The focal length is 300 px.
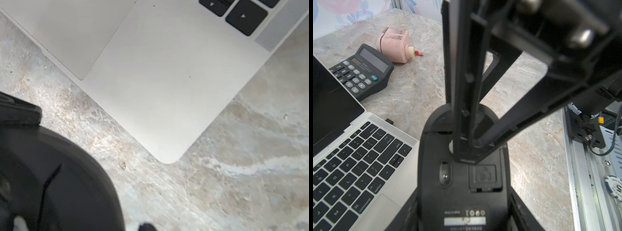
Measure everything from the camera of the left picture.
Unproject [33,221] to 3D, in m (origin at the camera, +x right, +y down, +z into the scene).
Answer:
(-0.035, 0.028, 0.083)

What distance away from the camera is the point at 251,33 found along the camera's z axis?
207 mm

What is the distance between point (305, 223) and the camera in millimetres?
229

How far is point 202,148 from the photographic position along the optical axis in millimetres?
230

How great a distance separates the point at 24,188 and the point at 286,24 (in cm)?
18.1

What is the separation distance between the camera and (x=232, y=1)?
20.2cm

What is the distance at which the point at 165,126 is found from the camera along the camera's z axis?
226 millimetres

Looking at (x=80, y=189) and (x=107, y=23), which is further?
(x=107, y=23)

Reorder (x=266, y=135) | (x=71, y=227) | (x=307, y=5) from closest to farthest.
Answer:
(x=71, y=227)
(x=307, y=5)
(x=266, y=135)

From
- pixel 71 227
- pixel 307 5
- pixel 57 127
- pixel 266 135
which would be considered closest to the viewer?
pixel 71 227

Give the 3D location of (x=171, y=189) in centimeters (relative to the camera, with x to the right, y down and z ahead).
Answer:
(0.9, 5.0, 24.1)

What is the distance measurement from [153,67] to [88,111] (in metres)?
0.064

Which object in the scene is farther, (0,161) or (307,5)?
(307,5)

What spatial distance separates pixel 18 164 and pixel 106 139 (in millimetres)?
156

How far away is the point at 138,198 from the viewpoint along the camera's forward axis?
0.811 ft

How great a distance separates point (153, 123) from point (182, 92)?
0.096ft

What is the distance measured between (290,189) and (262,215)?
0.024m

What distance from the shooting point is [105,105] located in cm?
23.0

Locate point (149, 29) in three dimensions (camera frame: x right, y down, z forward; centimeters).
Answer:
(-0.5, -5.7, 21.4)

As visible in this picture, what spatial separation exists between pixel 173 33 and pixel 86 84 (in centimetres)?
7.5

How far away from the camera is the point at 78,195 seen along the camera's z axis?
0.086m

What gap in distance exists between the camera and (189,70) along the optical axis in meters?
0.217

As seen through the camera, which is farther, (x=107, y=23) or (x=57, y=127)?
(x=57, y=127)
